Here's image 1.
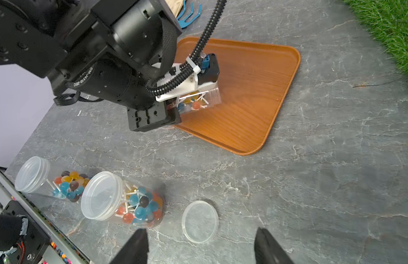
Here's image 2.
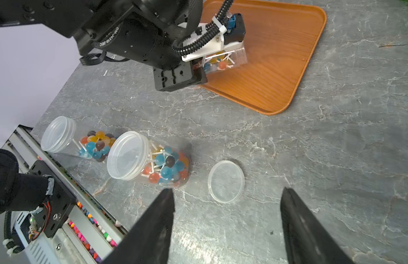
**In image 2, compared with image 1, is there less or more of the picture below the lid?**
More.

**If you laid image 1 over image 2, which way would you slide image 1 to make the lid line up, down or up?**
Up.

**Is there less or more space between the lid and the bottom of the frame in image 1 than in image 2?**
Less.

